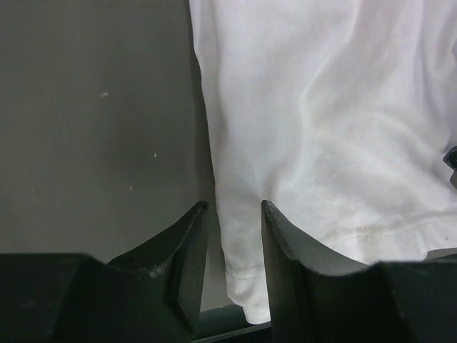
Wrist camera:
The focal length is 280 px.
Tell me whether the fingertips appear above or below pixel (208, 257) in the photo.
above

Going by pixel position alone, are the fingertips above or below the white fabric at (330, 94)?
below

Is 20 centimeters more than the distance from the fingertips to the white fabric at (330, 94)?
yes

